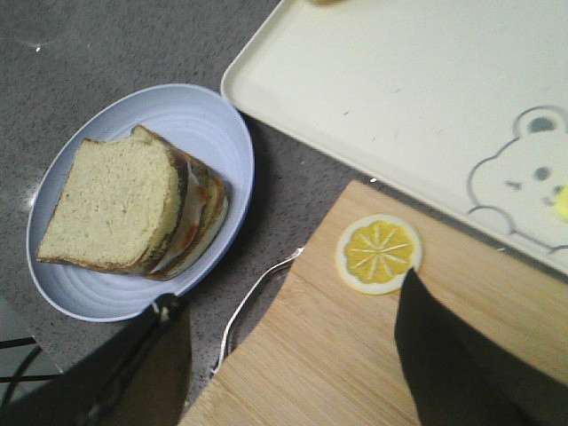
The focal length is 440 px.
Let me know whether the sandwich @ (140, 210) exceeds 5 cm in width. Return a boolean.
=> true
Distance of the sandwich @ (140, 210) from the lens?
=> 323 mm
